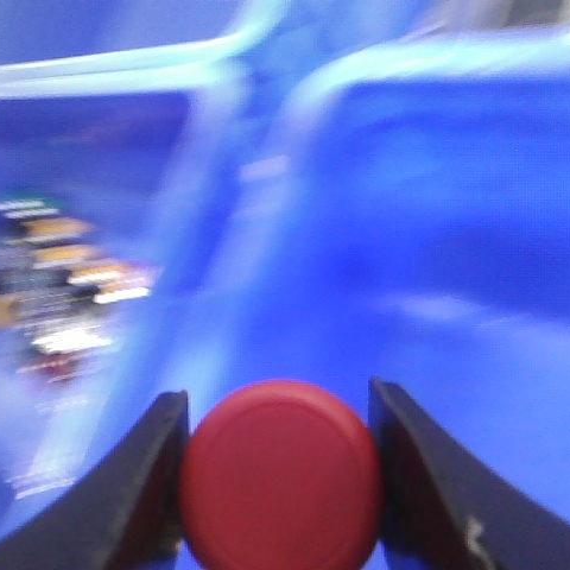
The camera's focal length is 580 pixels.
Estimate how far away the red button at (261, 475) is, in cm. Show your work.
Actual span: about 3.4 cm
Endpoints: (181, 475), (380, 475)
Apparent span = 380 - 181 = 199 px
Distance = focal length * actual span / apparent span = 580 * 3.4 / 199 = 9.9 cm
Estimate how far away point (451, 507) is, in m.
0.073
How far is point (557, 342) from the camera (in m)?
0.294
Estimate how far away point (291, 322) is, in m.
0.258
